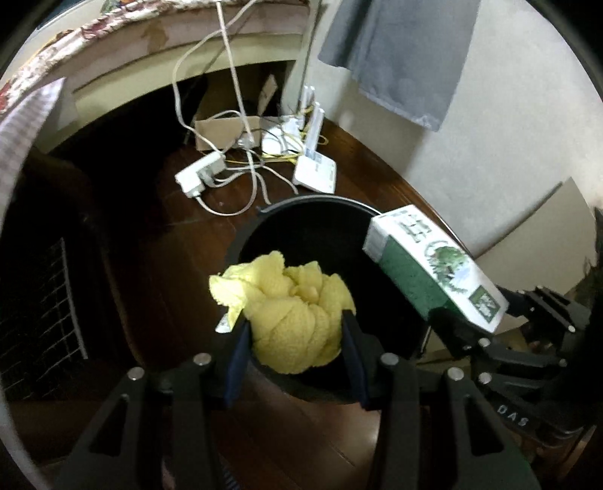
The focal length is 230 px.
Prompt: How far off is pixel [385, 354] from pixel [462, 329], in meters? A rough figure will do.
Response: around 0.08 m

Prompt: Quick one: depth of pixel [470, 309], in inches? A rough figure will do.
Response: around 5 in

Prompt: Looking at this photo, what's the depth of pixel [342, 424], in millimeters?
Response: around 363 mm

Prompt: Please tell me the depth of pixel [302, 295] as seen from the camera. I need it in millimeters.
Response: around 133 mm

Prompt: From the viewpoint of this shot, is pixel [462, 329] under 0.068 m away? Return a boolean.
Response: false

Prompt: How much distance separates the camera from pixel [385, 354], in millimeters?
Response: around 77 mm

